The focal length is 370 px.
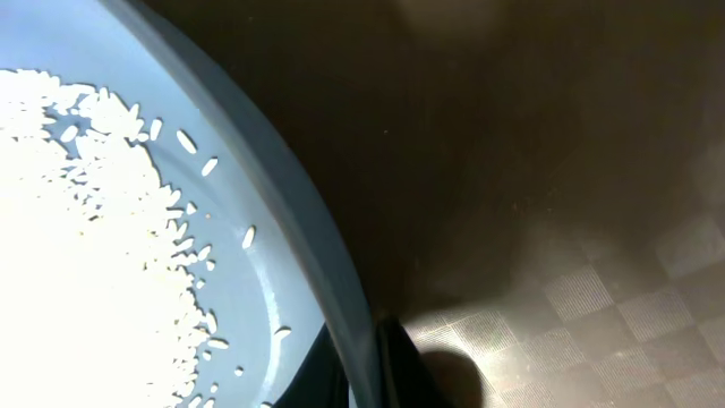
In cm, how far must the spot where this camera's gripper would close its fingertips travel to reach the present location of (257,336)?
2.9

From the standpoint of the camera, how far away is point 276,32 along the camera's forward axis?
0.279ft

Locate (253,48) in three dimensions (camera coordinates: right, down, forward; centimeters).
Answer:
(-2.7, -3.7, 8.7)

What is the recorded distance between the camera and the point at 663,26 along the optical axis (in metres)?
0.07

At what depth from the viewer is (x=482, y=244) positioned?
9.0cm

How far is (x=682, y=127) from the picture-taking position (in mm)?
74

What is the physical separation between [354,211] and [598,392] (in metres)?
0.08

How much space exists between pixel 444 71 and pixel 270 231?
0.181 ft

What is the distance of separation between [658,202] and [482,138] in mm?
40

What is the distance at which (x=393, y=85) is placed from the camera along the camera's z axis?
0.273 ft

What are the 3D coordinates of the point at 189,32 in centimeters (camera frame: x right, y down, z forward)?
(-4.3, -4.2, 8.9)

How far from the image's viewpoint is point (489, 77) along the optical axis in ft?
0.26

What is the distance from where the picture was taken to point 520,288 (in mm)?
91

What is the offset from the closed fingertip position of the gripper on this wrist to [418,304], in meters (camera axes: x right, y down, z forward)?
(0.015, -0.007, 0.003)

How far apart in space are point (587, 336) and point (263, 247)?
8.3 centimetres

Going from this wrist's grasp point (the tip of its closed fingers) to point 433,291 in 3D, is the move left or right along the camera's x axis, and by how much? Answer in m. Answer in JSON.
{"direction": "right", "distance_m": 0.019}

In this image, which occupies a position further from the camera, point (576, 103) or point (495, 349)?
point (495, 349)

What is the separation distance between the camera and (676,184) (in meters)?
0.08

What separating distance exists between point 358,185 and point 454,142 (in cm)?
2.5

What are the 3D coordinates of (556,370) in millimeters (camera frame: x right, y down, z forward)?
(50, 43, 95)

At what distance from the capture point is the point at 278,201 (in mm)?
84
